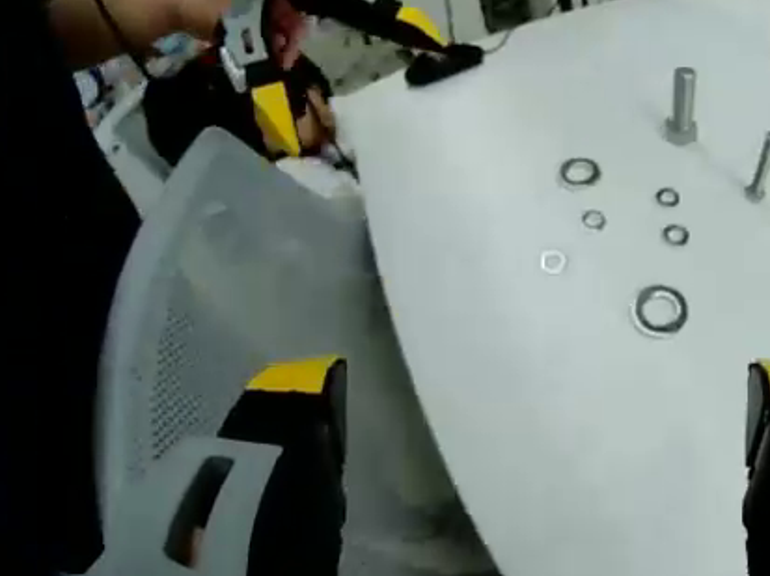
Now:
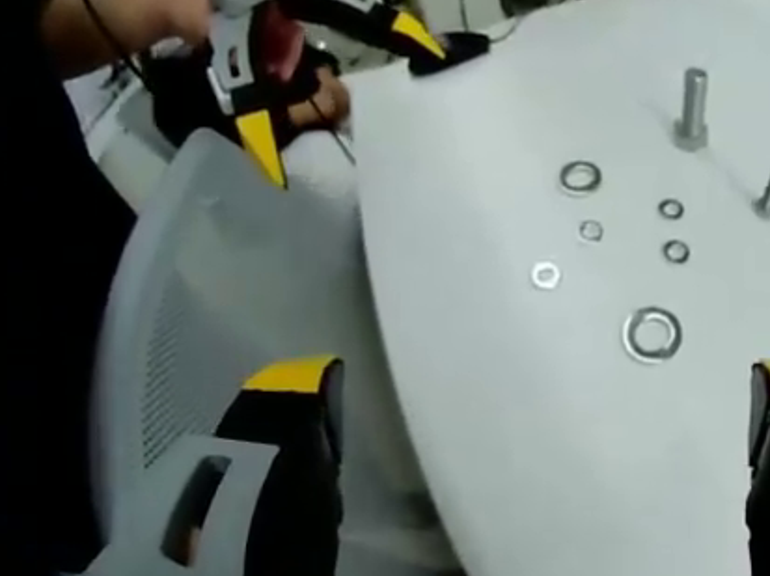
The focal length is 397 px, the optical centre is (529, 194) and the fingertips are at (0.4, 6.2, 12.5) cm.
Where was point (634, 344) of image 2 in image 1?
[642, 319]
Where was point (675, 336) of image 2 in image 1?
[681, 311]
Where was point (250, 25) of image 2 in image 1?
[262, 9]
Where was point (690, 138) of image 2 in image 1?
[681, 133]
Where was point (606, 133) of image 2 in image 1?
[602, 132]
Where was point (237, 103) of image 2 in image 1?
[251, 79]
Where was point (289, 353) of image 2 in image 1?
[294, 353]
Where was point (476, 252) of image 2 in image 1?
[483, 244]
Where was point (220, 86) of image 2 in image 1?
[235, 63]
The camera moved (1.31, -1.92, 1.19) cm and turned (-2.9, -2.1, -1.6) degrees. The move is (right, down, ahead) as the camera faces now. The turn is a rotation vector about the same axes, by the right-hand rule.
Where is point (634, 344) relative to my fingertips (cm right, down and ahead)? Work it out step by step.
Same point in image 1: (642, 319)
Lens distortion: small
Without the rotation = (642, 319) rotated by (2.9, 2.1, 1.6) degrees = (653, 302)
Parallax in y = 302 - 344 = -42 px
Pixels from centre = 302 - 194 = 108 px
Depth = (focal length × move down - pixels from centre × move ahead) / parallax = (397 × (-1.92) - 108 × 1.19) / (-42) = (-762.24 - 128.52) / (-42) = -890.76 / (-42) = 21.2 cm
Right of the camera ≈ 6.0 cm
Down from the camera ≈ 8.7 cm
From the fingertips = (right, down, depth) - fingertips = (6.0, 8.7, 21.2) - (0.4, 6.2, 12.5) = (5.6, 2.5, 8.7) cm
Between the fingers? no
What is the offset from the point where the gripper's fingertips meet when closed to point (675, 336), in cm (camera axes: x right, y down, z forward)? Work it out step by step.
Same point in image 1: (681, 311)
Lens distortion: significant, but it mostly cancels in the depth
Without the rotation = (681, 311) rotated by (2.9, 2.1, 1.6) degrees = (693, 295)
Parallax in y = 295 - 336 = -41 px
Pixels from centre = 295 - 194 = 101 px
Depth = (focal length × move down - pixels from centre × move ahead) / parallax = (397 × (-1.92) - 101 × 1.19) / (-41) = (-762.24 - 120.19) / (-41) = -882.43 / (-41) = 21.5 cm
Right of the camera ≈ 8.8 cm
Down from the camera ≈ 8.5 cm
From the fingertips = (right, down, depth) - fingertips = (8.8, 8.5, 21.5) - (0.4, 6.2, 12.5) = (8.4, 2.3, 9.0) cm
Between the fingers? no
